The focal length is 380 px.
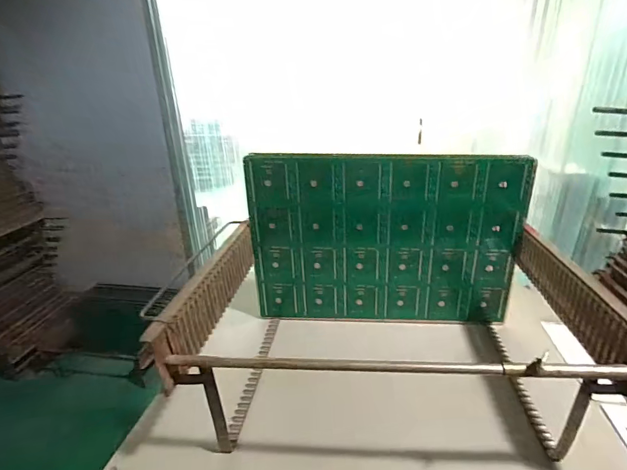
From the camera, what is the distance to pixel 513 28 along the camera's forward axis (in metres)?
1.40

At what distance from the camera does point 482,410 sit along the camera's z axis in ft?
2.34

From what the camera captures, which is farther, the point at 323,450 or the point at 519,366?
the point at 323,450

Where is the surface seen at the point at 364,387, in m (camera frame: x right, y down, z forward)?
(0.104, 0.302, 0.736)

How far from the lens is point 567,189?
1543 mm

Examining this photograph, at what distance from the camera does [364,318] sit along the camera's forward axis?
795mm

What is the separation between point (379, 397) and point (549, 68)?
146.0 cm

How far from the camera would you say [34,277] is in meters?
2.02

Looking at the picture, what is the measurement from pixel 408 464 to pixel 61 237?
217.8 centimetres

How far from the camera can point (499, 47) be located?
1.46 metres

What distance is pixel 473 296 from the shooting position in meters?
0.74

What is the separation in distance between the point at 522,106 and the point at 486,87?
0.576 feet

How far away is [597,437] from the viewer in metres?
0.50

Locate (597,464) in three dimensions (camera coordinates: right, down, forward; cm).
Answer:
(37.8, 30.5, 46.6)

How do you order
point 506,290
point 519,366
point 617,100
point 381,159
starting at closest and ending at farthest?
1. point 519,366
2. point 381,159
3. point 506,290
4. point 617,100

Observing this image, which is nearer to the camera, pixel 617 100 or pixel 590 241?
pixel 617 100

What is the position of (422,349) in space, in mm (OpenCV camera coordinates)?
(233, 244, 779)

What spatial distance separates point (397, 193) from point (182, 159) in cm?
130.3

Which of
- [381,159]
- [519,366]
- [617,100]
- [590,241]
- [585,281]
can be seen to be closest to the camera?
[519,366]

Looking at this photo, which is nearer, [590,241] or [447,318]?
[447,318]

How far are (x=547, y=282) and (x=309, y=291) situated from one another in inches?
17.19

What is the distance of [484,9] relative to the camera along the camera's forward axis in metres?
1.41

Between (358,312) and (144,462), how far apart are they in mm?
439
